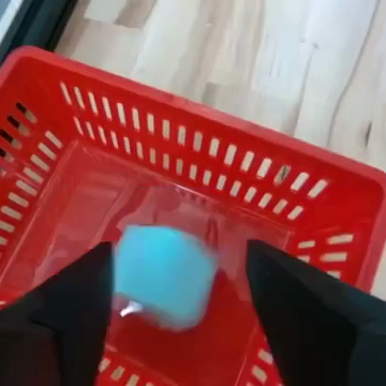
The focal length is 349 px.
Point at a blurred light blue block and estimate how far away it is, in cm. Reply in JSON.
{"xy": [164, 272], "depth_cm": 14.1}
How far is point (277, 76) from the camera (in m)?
0.191
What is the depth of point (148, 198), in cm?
17.9
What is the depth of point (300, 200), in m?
0.142
